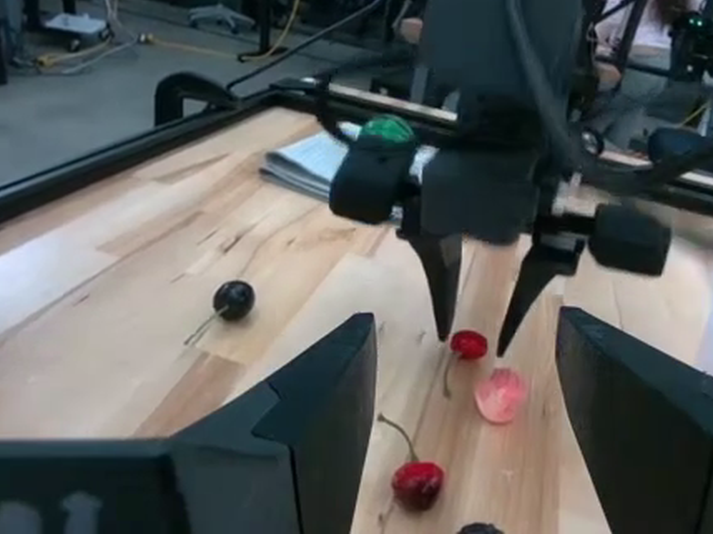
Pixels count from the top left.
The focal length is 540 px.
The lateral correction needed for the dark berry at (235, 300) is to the left.
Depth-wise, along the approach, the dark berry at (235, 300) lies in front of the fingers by 0.20 meters.
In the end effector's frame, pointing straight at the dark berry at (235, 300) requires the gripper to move down.
